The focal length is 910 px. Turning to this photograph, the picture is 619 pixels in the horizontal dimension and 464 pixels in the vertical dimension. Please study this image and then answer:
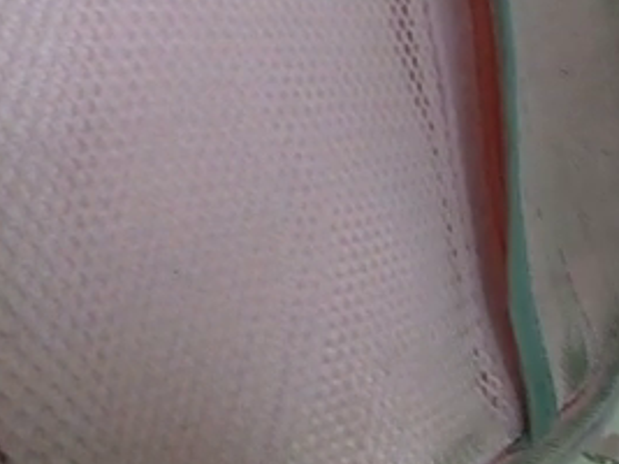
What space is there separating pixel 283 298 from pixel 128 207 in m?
0.024

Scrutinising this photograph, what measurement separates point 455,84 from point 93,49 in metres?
0.064

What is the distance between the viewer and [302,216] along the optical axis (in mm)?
113

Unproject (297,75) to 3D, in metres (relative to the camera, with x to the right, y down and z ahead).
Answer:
(-0.002, -0.020, 0.116)

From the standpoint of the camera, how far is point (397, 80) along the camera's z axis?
0.130 meters

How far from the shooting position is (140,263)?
9.5cm

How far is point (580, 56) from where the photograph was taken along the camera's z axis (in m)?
0.160

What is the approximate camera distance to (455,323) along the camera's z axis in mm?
134

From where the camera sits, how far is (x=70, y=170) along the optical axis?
90 mm

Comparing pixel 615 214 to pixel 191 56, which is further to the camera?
pixel 615 214

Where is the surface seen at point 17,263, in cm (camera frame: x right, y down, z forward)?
(-2.8, 0.3, 8.5)

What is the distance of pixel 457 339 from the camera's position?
0.440ft

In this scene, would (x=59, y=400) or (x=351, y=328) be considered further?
(x=351, y=328)

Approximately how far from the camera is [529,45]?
153 millimetres

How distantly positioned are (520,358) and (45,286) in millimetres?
83

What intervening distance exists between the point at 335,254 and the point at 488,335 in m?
0.036

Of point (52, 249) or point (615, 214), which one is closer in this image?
point (52, 249)

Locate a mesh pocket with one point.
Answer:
(147, 235)
